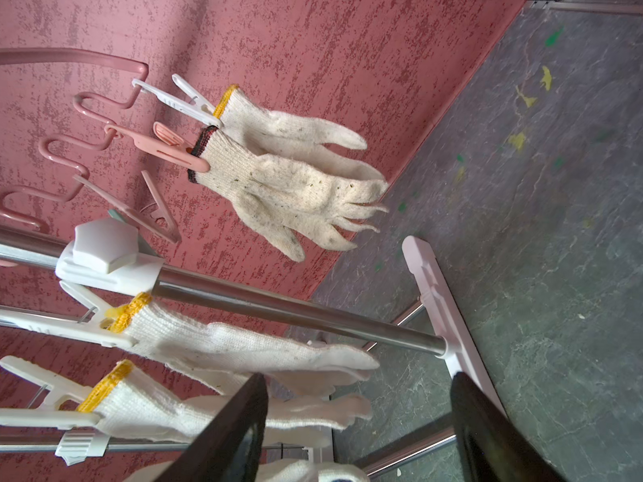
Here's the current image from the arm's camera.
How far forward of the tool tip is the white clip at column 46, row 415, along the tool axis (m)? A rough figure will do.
0.03m
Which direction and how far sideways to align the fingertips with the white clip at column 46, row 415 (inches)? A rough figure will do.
left: 7in
